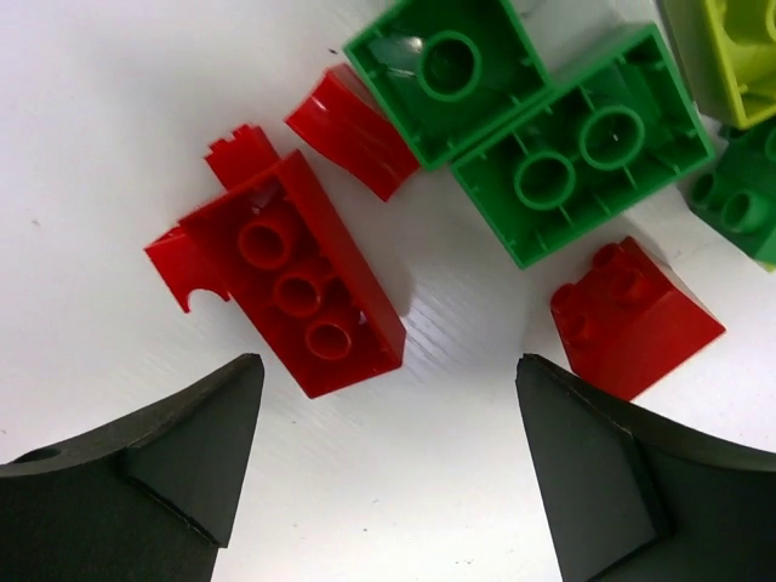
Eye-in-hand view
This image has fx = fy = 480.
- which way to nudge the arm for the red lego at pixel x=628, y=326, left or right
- Right.
